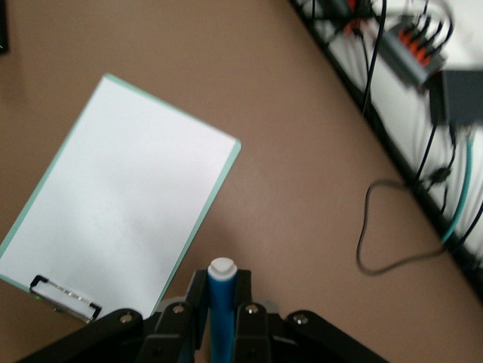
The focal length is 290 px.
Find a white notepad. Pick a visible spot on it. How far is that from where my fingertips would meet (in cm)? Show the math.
Where the fingertips would meet: at (224, 289), depth: about 16.4 cm
White notepad: at (108, 223), depth: about 39.4 cm
Ahead = object depth - fingertip depth = 39.4 - 16.4 = 23.0 cm
Right of the fingertips: about -17.2 cm
Down from the fingertips: about -0.5 cm
Straight-line distance = sqrt(ahead^2 + right^2 + down^2) = sqrt(23.0^2 + (-17.2)^2 + (-0.5)^2) = 28.7 cm
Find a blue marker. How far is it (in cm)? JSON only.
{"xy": [222, 270], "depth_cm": 14.4}
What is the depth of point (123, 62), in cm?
42.2
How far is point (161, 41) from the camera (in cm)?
42.9
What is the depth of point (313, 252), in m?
0.405
